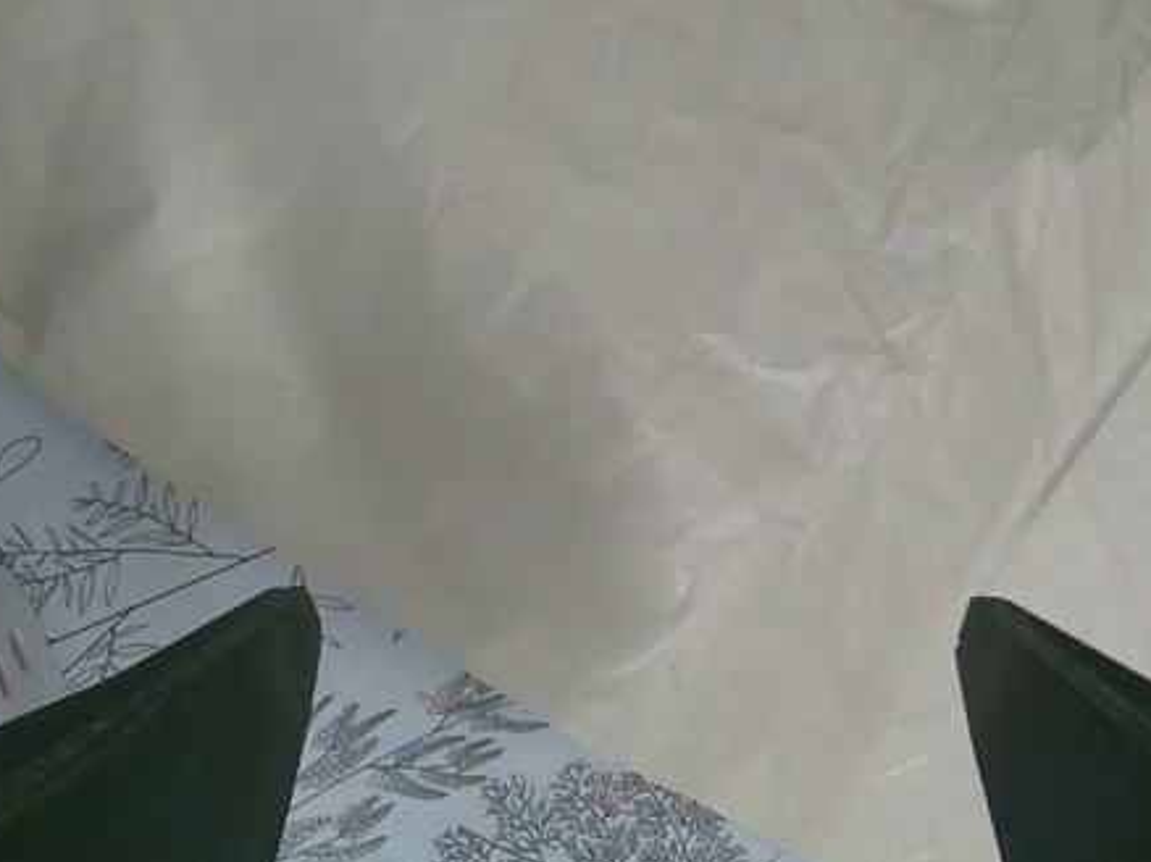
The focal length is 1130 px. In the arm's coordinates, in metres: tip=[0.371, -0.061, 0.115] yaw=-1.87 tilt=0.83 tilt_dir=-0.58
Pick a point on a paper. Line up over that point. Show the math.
Paper: pixel (626, 208)
Going straight down, the gripper lands at: (536, 538)
Error right in the picture ≈ 0.021 m
Error up in the picture ≈ 0.065 m
Picture right, in the arm's axes = (cos(yaw), sin(yaw)) = (cos(-1.87), sin(-1.87)) = (-0.295, -0.956)
Picture up, in the arm's axes = (-sin(yaw), cos(yaw)) = (0.956, -0.295)
Move = error right × picture right + error up × picture up = 0.021 × (-0.295, -0.956) + 0.065 × (0.956, -0.295) = (0.056, -0.039) m
Target = tip + move = (0.371, -0.061) + (0.056, -0.039) = (0.427, -0.100) m
Length of the move = √(0.056² + (-0.039)²) = 0.068 m
Lined up already (within 0.02 m)? 0.068 ≥ 0.02, so no
